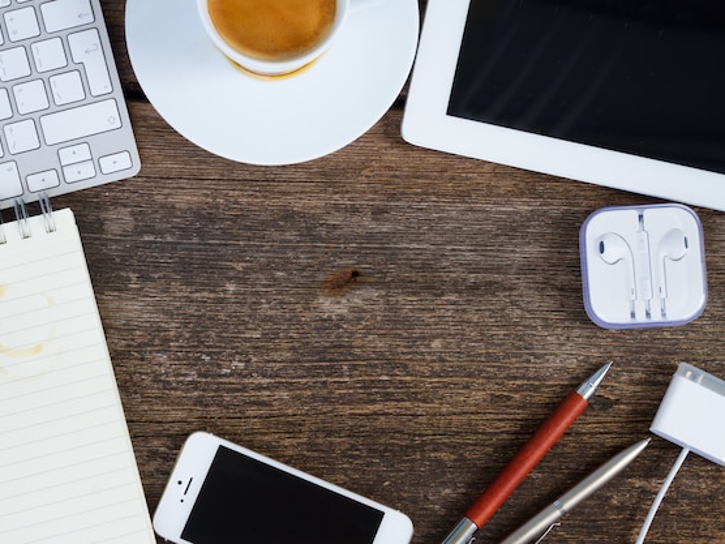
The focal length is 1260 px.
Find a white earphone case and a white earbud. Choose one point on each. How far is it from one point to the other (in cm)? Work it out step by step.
White earphone case: pixel (643, 266), depth ≈ 62.4 cm
White earbud: pixel (672, 253), depth ≈ 62.4 cm
Difference in the image plane ≈ 1.6 cm
Depth difference = 62.4 - 62.4 = 0.0 cm
Straight-line distance = √(difference in the image plane² + depth difference²) = √(1.6² + 0.0²) = 1.6 cm
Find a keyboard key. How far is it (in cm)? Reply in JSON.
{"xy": [81, 121], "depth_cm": 62.2}
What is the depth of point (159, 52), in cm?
60.6
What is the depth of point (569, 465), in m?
0.636
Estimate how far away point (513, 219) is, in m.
0.639
